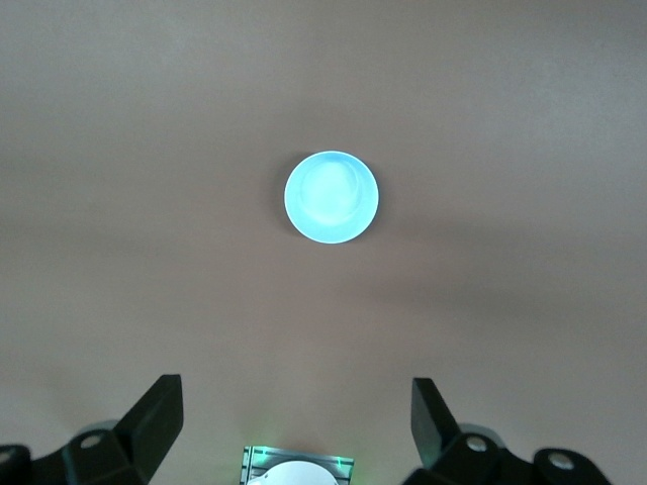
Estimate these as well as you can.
What's the z-distance of the point at <547, 317> from the camera?
600mm from the camera.

What's the z-distance of the blue bowl at <331, 197> from the camera?
Roughly 541mm from the viewpoint.

Give the 3D distance separating the point at <527, 178> and the blue bowl at <331, 197>.
It comes to 270mm.

Looking at this photo, what's the depth of the point at <527, 178>?
Its depth is about 533mm.

Kindly provide the distance between the point at <32, 162> and the point at <51, 178>.
They're about 30mm apart.

Estimate how far from the lens the point at <247, 72> is.
Around 491mm.

depth of the point at <599, 289>
585mm, roughly.

